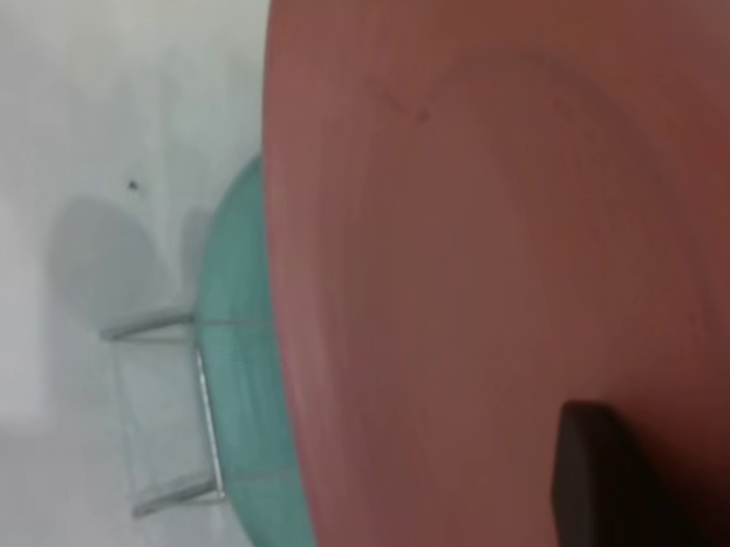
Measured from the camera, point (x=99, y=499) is 33 cm away.
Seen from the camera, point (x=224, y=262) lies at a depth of 35 cm.
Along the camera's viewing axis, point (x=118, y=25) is 38 cm out.
